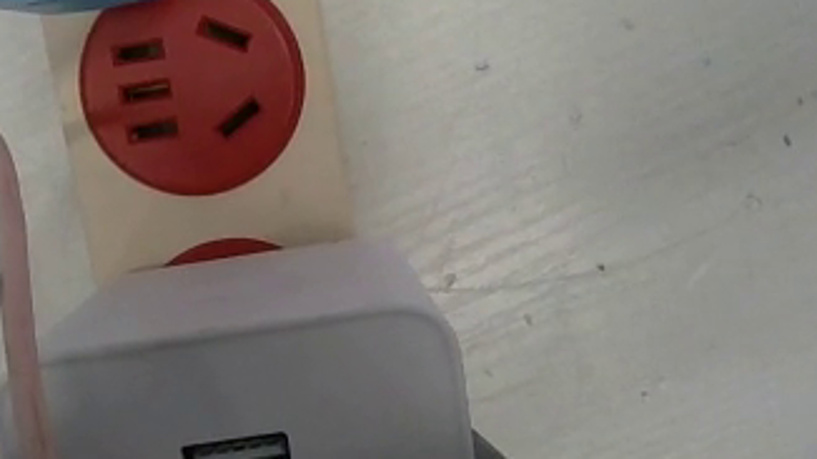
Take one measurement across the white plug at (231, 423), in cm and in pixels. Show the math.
Actual size ~ 4.6 cm
Edges: (55, 450), (464, 388)
Size in the image = sqrt((464 - 55)**2 + (450 - 388)**2) = 414 px
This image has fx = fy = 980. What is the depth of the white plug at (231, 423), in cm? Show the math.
Distance = focal length * actual size / size in the image = 980 * 4.6 / 414 = 10.9 cm
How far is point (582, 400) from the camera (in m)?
0.210
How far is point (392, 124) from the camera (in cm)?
19.5
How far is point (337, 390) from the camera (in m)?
0.109
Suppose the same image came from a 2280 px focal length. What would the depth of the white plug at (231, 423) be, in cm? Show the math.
Distance = focal length * actual size / size in the image = 2280 * 4.6 / 414 = 25.3 cm
